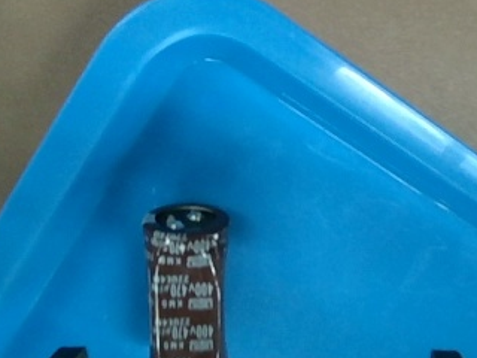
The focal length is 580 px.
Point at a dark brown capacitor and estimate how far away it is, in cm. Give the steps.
Location: (185, 299)
Endpoints: (149, 298), (221, 298)
Size in the image = 221 - 149 = 72 px
True size ≈ 2.4 cm
Distance = focal length · true size / size in the image = 580 · 2.4 / 72 = 19.3 cm
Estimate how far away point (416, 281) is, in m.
0.24
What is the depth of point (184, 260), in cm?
18.9
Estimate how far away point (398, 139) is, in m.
0.19
